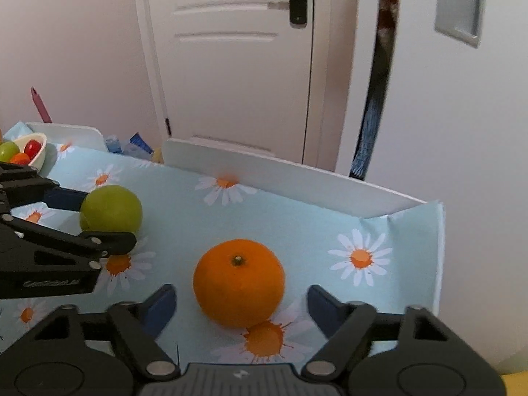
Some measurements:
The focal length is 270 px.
Before I do anything, I need to know how wide the orange located at [239, 281] is.
roughly 5.6 cm

How far into the scene is the orange located at [239, 281], counting from the camera?
roughly 15.2 cm

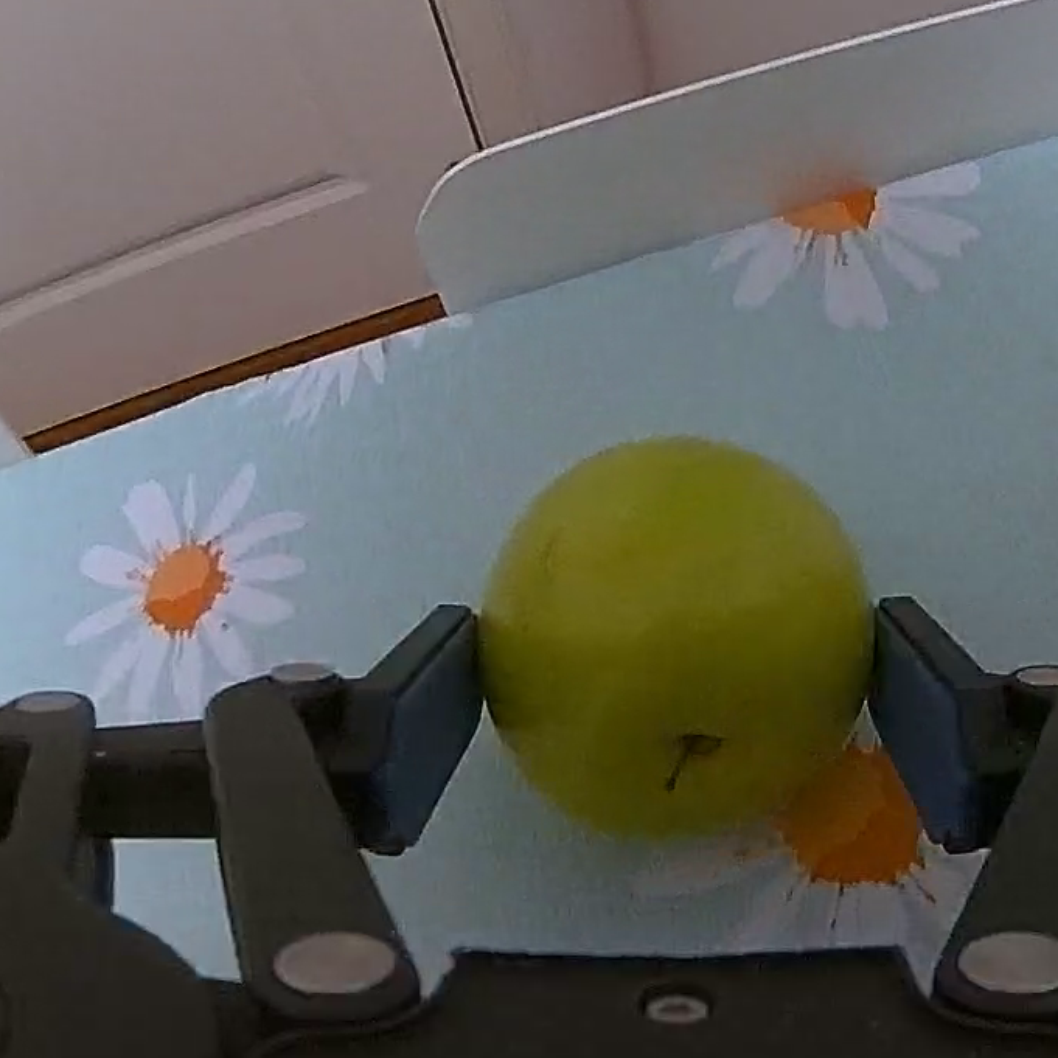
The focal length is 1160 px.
Before I do anything, I need to know how wide the green apple located at [678, 634] is.
roughly 4.8 cm

How far into the scene is the green apple located at [678, 634], counting from the camera?
roughly 12.9 cm

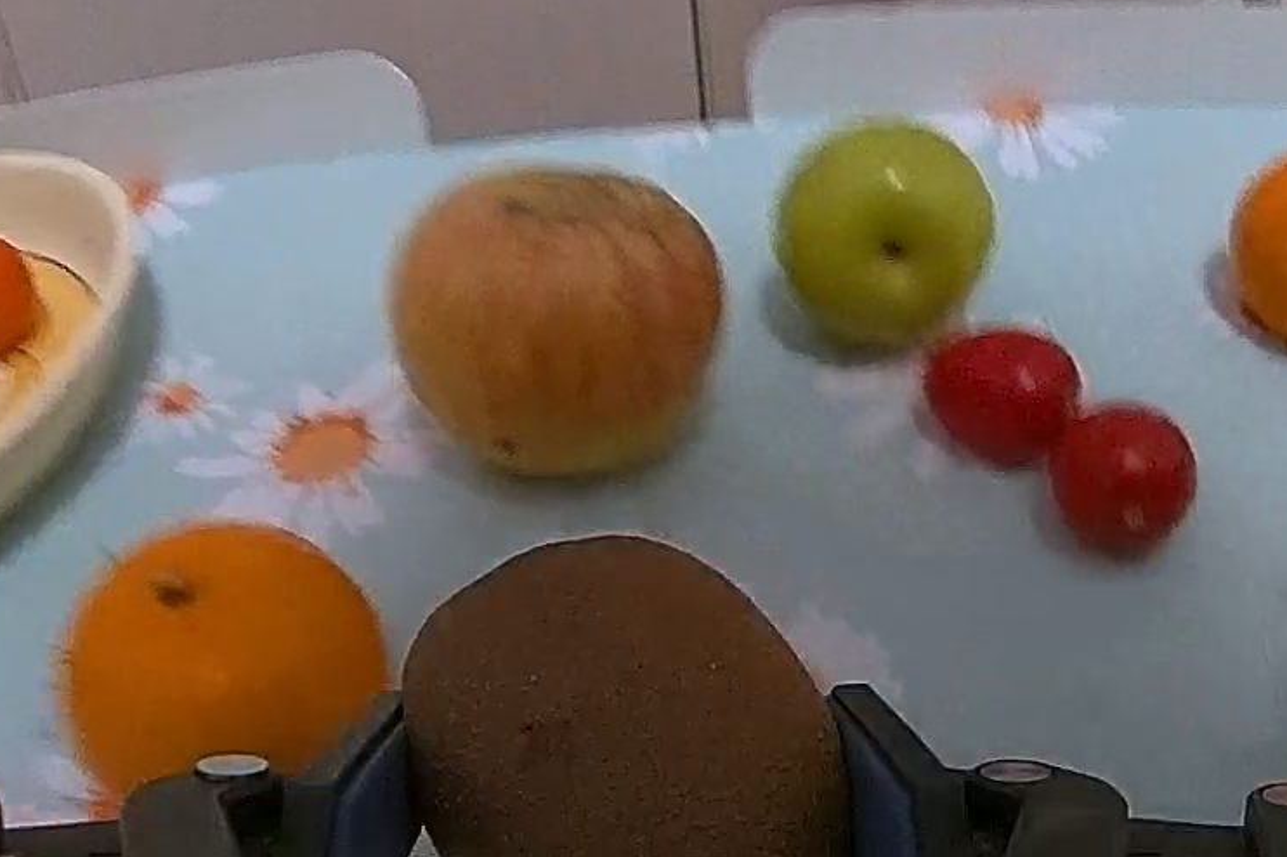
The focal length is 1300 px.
Before I do anything, I need to know how wide the large reddish apple located at [555, 316] is.
roughly 6.9 cm

How far into the scene is the green apple located at [885, 226], counting from the camera?
roughly 29.0 cm

